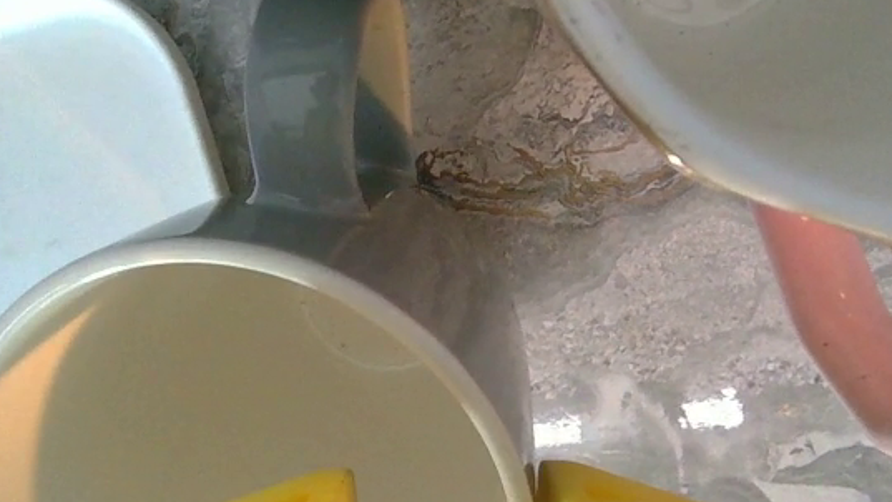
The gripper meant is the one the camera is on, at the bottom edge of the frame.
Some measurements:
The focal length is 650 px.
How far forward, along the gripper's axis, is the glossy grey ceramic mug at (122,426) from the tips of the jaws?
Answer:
The gripper's remaining advance to be level with the glossy grey ceramic mug at (122,426) is 2.1 cm.
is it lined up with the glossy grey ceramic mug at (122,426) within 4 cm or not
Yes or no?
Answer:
No.
